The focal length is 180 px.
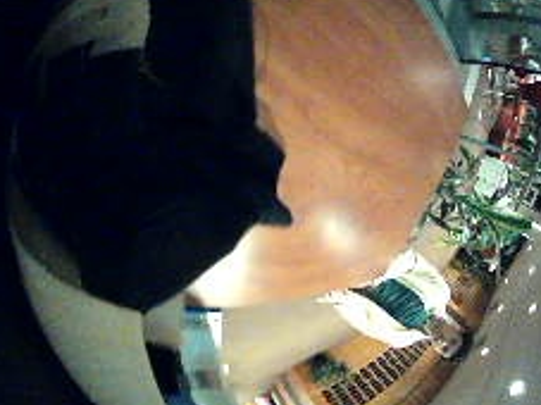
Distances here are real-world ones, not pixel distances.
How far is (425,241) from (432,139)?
365.5cm

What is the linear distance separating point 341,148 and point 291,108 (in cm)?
8.9

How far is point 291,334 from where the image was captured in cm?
231.5

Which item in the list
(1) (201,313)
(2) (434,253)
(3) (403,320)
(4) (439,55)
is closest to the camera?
(4) (439,55)

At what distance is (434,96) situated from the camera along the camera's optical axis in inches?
8.04

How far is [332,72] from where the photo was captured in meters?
0.162

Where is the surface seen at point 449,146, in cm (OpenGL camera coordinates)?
(44.8, 13.6, -28.9)

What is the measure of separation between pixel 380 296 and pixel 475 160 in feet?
2.767

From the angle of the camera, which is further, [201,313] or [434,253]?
[434,253]

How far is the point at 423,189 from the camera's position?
329 millimetres

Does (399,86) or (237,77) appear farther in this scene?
(399,86)

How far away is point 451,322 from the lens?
10.624 ft

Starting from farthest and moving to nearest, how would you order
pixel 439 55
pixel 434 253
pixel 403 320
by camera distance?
pixel 434 253
pixel 403 320
pixel 439 55

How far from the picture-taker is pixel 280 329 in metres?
2.122

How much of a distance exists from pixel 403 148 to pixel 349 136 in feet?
0.445

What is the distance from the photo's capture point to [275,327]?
2043 mm

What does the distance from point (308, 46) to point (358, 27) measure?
0.256ft

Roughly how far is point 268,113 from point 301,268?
10.22 inches

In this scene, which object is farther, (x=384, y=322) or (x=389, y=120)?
(x=384, y=322)

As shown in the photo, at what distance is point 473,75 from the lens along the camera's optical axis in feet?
1.423

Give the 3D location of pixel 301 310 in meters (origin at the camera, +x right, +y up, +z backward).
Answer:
(0.294, -1.317, -2.008)

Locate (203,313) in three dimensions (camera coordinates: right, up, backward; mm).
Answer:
(-165, -250, -383)

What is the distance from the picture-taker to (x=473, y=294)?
341.6cm
